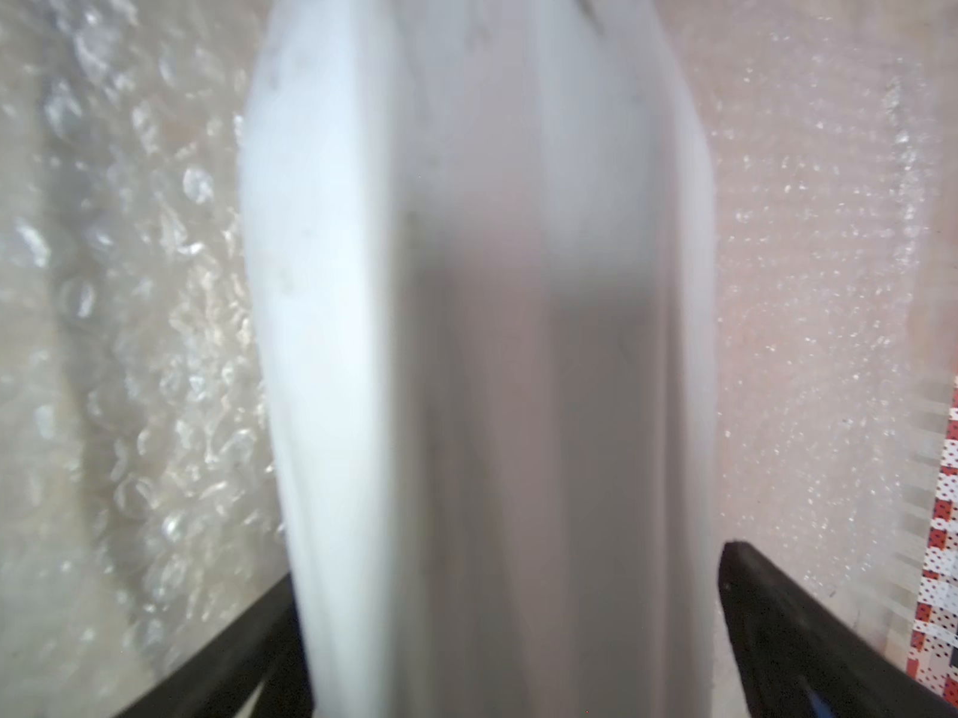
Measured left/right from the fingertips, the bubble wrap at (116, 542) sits 9.2 centimetres left.
